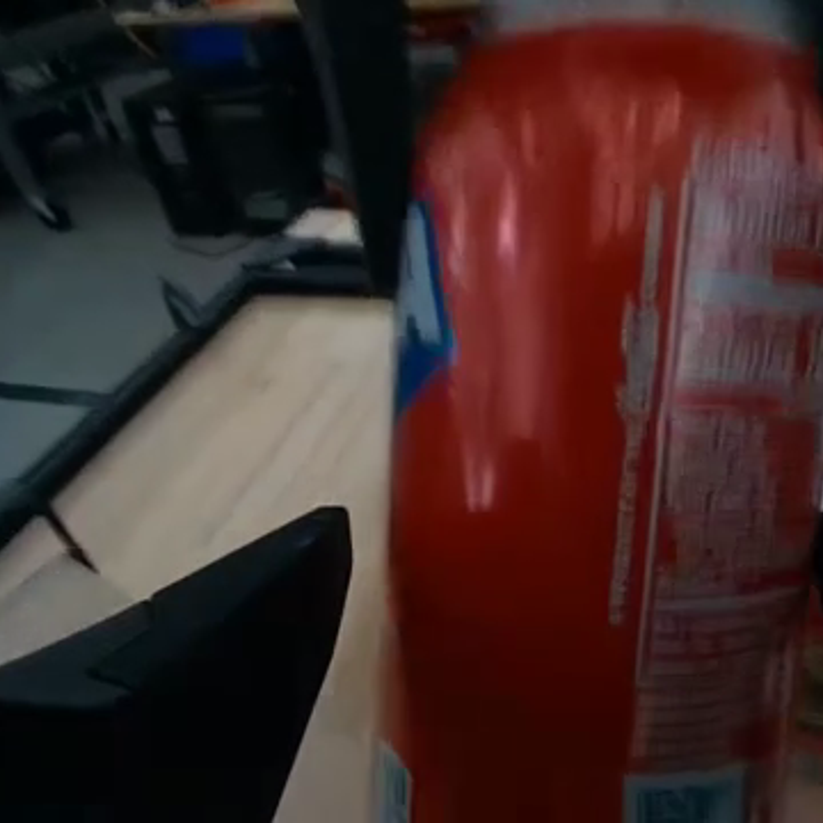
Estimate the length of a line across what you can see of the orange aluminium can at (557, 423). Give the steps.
True span: about 5.4 cm
Edge pixels: (397, 406), (822, 452)
Apparent span = sqrt((822 - 397)^2 + (452 - 406)^2) = 427 px
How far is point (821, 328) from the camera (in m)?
0.087
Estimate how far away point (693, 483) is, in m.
0.083
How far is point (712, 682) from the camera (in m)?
0.087
